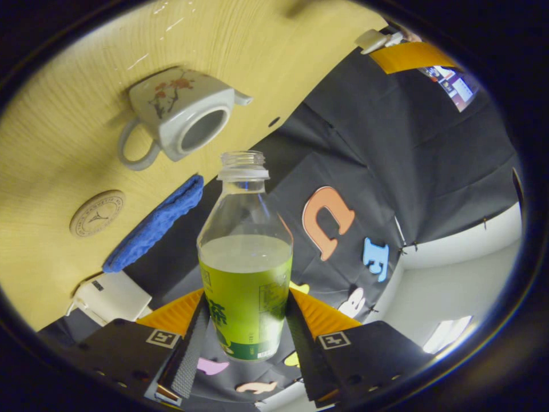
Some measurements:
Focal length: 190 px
How far is the white box near (x=111, y=297) located from point (x=329, y=293)? No need to be exact. Spell it out.
Answer:
Ninety-two centimetres.
Let me know the depth of point (x=307, y=274). No need to be exact. Spell it out.
Answer:
Seventy-seven centimetres.
I need to know: is the white box near (x=111, y=297) nearer the camera than point (x=317, y=88) is? Answer yes or no.
Answer:
Yes.
How much distance separates the camera from point (x=329, y=293)? No need to be exact. Spell it out.
Answer:
Eighty-two centimetres.
depth from camera for point (x=239, y=244)
No need to be exact. Spell it out.
Answer:
Nine centimetres.
Kindly provide the distance between point (x=285, y=193) and point (x=239, y=244). No need to be exact. Spell it out.
Answer:
Sixty-seven centimetres.
Find the depth of point (x=331, y=100). No need to be exact. Spell it out.
Answer:
Sixty-one centimetres.
Report the depth value at point (x=285, y=193). No need to be exact. Spell it out.
Answer:
Seventy-five centimetres.
